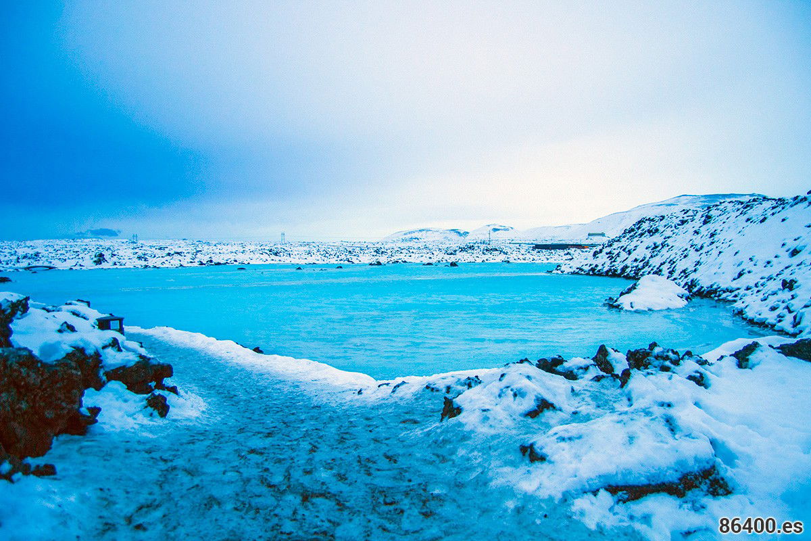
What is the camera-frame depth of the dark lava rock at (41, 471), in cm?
370.1
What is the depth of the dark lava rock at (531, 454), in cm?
419.5
